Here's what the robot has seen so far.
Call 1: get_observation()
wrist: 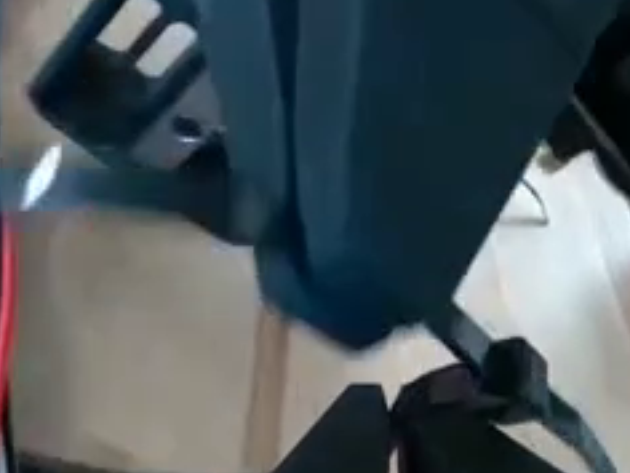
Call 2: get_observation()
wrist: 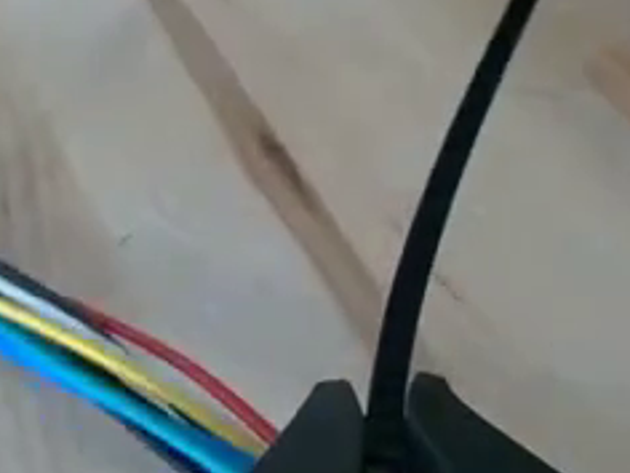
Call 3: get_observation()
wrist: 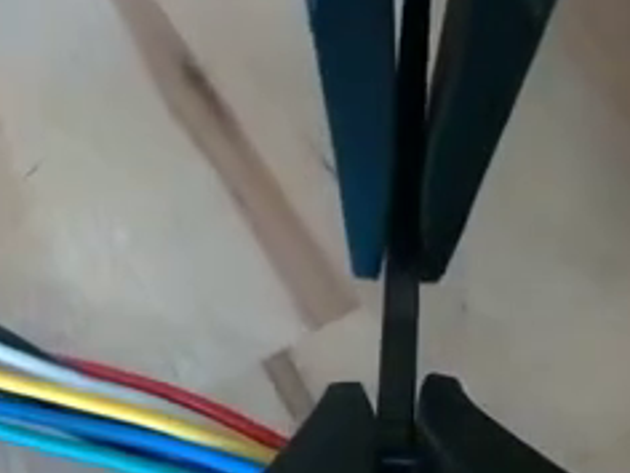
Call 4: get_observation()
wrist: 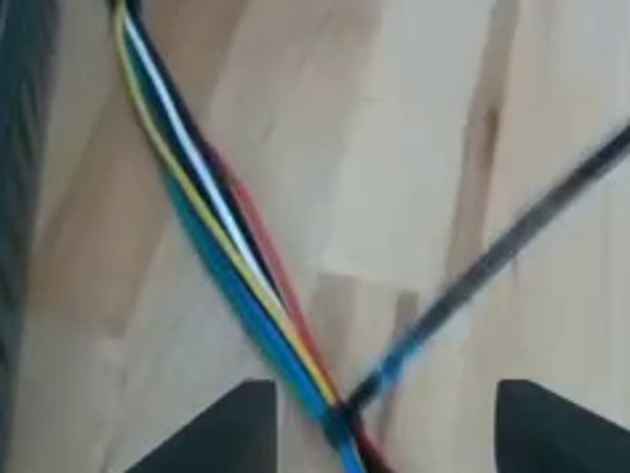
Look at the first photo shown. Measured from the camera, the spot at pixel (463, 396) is 9.9cm away.
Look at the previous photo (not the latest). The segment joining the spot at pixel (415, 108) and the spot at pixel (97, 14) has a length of 10.6cm.
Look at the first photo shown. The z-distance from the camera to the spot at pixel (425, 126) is 7.4cm.
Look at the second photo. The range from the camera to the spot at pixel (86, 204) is 19.3cm.
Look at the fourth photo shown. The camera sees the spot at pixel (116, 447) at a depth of 20.5cm.
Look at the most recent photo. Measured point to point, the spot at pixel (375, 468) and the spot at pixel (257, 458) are 13.1cm apart.
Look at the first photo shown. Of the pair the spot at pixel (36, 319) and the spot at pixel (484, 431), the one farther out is the spot at pixel (36, 319).
